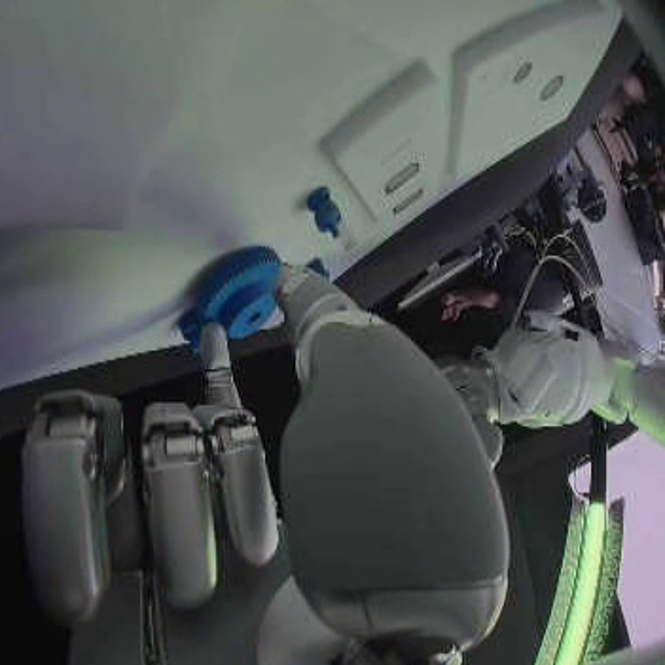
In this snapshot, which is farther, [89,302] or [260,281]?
[260,281]

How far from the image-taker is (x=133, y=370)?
6.80 inches

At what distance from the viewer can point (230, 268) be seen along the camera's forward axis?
0.410 feet

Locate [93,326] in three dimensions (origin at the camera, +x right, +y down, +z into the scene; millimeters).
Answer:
(-121, -7, 93)

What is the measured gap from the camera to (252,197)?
104mm

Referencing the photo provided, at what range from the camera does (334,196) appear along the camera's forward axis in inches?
5.49

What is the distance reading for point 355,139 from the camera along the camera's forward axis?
96mm

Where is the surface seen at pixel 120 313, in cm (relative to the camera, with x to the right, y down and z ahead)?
(-10.9, -1.2, 10.2)

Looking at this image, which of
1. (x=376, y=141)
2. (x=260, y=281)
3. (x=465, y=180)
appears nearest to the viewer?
(x=376, y=141)

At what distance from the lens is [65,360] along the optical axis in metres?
0.092

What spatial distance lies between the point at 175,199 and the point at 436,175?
6.50 inches

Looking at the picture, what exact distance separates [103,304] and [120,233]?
0.131ft

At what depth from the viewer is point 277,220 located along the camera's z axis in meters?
0.130

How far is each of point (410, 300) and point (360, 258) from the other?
4.834 ft

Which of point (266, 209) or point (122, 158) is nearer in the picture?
point (122, 158)

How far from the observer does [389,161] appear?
12.2cm

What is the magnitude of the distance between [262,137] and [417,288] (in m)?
1.630

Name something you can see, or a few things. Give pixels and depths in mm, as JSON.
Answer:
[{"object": "blue gear", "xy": [233, 290], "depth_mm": 132}]
